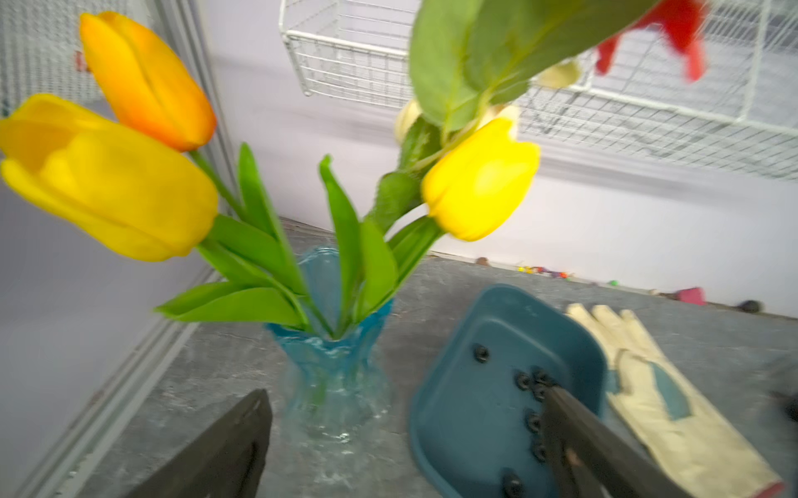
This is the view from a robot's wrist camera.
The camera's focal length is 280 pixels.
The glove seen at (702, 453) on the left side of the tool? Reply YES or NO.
NO
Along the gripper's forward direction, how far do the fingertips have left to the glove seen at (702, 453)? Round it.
~12 cm
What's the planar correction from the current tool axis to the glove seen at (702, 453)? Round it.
right: 34 cm and down: 26 cm
